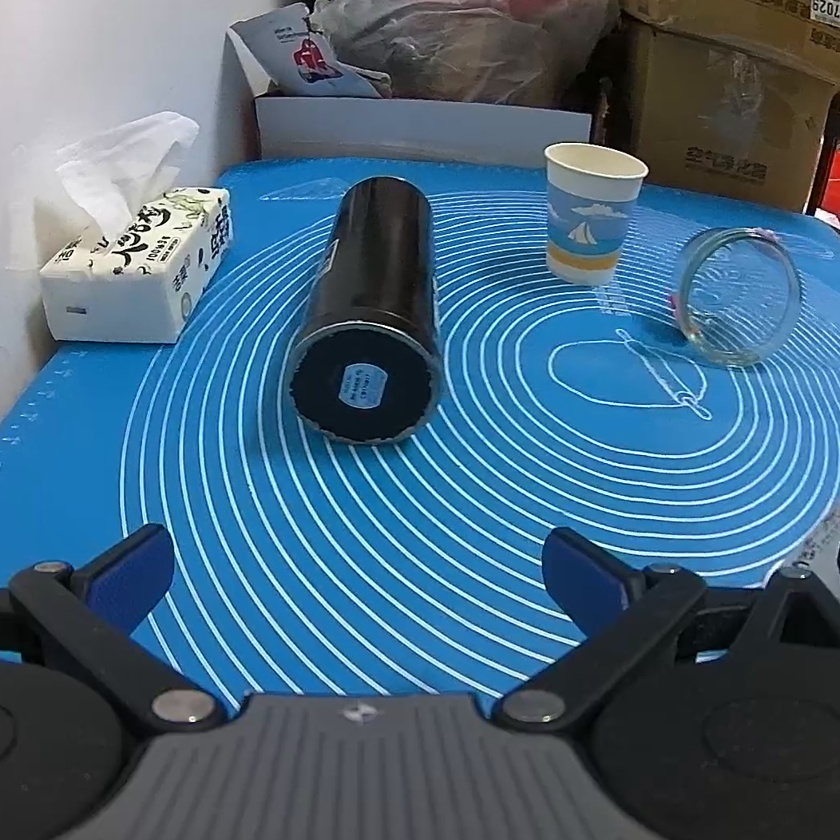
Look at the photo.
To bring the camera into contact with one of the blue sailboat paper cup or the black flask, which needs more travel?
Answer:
The blue sailboat paper cup
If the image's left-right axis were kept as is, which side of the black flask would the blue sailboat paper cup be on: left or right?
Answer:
Right
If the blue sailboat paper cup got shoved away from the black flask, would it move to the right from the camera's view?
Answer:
Yes
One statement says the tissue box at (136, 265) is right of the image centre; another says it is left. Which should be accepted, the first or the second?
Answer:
The second
